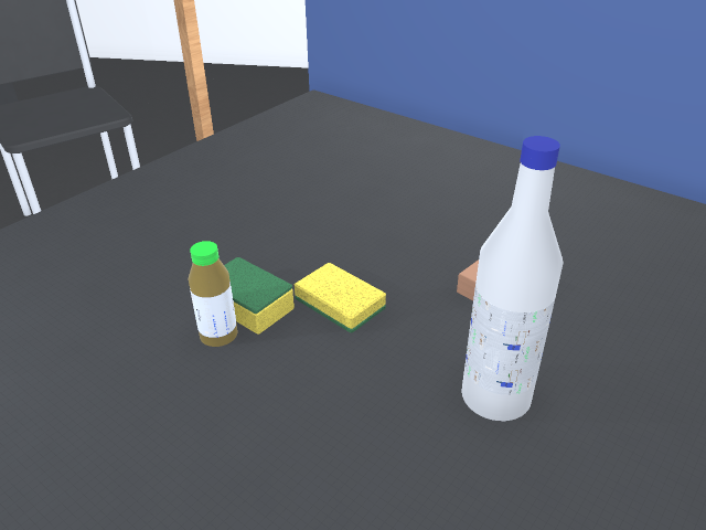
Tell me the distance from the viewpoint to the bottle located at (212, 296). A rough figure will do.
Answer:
Around 0.73 metres.
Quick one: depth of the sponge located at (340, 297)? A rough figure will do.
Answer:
Around 0.81 metres.
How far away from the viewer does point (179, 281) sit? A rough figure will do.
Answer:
Around 0.88 metres.
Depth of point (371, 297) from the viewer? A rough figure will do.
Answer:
Around 0.81 metres.
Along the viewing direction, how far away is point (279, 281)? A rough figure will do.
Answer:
Around 0.81 metres.
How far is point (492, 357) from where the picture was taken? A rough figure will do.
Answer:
Around 0.63 metres.
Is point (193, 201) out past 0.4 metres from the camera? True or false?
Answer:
True.
